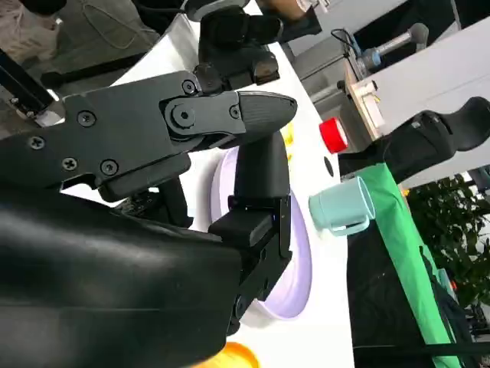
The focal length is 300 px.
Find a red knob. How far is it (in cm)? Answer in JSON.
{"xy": [334, 133], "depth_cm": 78.7}
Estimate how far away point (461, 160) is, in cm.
206.5
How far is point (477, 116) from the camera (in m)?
1.230
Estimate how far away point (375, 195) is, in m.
1.060
